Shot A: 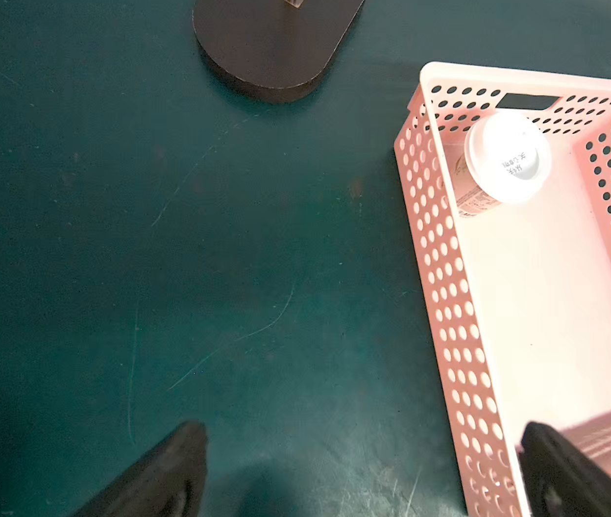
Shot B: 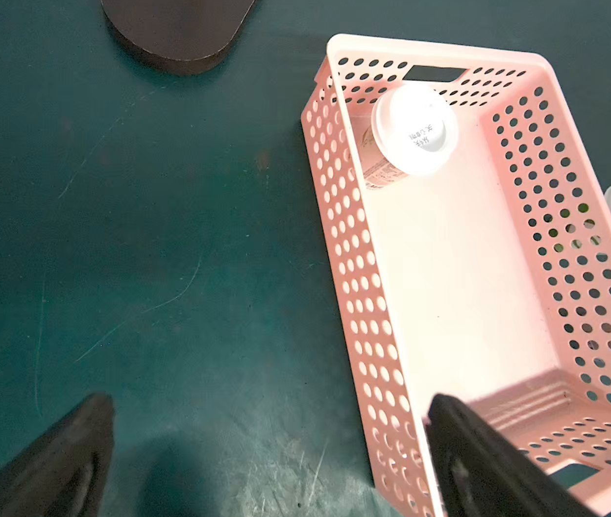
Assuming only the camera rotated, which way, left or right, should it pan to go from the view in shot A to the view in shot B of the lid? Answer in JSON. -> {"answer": "right"}
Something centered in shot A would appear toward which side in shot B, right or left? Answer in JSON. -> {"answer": "left"}
